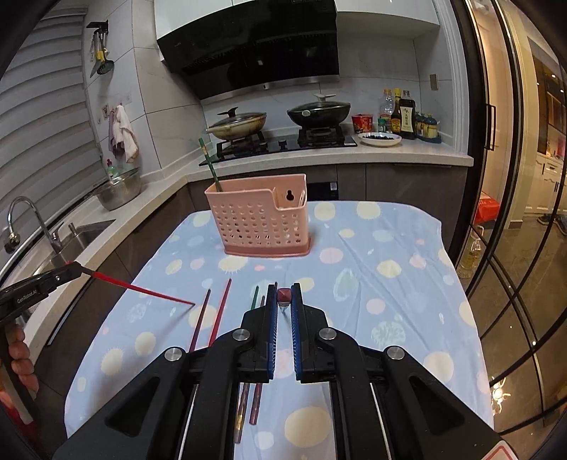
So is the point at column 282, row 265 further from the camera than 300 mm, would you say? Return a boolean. True
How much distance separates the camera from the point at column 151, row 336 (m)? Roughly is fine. 0.30
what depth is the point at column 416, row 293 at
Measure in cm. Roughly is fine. 31
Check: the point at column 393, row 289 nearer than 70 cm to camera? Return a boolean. True
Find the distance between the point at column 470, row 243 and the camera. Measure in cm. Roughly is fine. 92
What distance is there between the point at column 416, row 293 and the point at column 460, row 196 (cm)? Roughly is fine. 82
